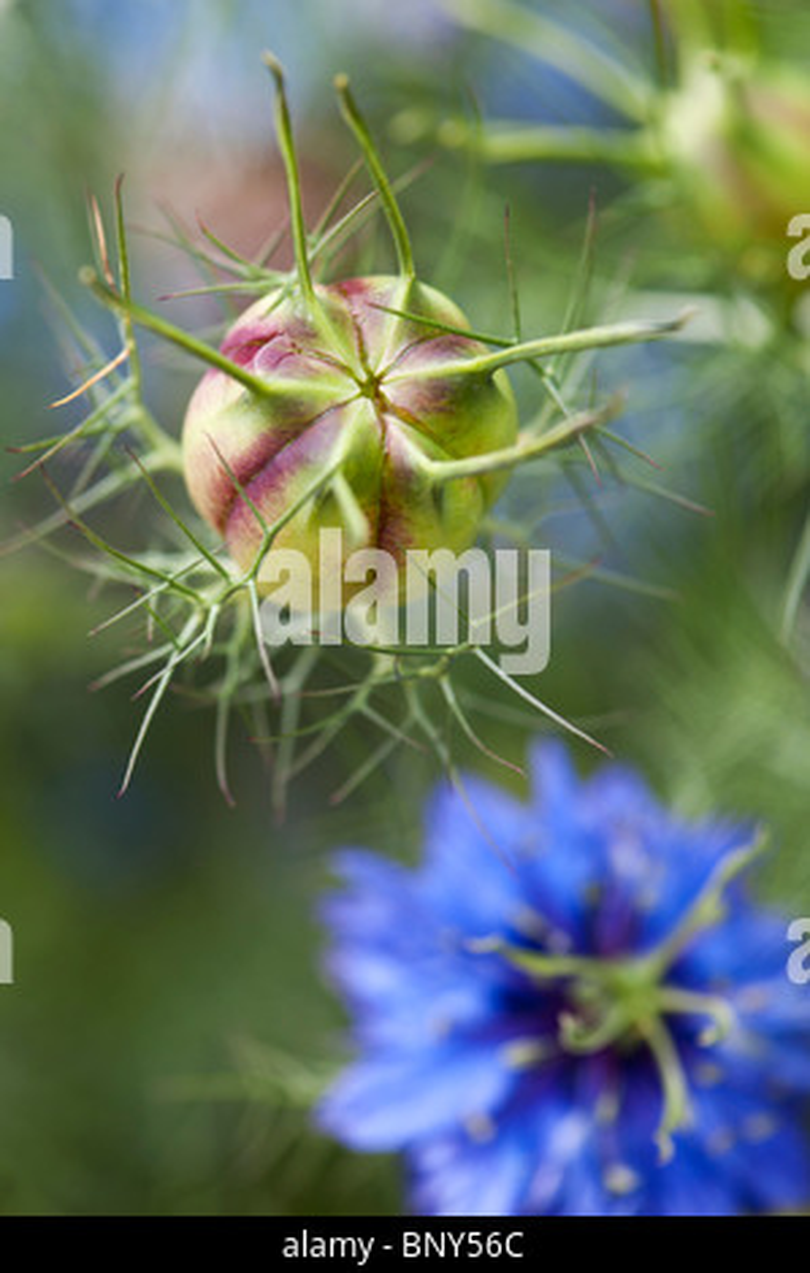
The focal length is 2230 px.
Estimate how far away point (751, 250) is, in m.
0.23
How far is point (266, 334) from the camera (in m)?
0.16
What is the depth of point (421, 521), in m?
0.15
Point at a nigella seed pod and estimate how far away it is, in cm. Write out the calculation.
Location: (348, 423)
Edges: (185, 464), (507, 383)
Size in pixels = sqrt((507 - 185)**2 + (464 - 383)**2) = 332 px
Real size ~ 2.3 cm
Distance from the camera = focal length * real size / size in pixels = 2230 * 2.3 / 332 = 15.4 cm
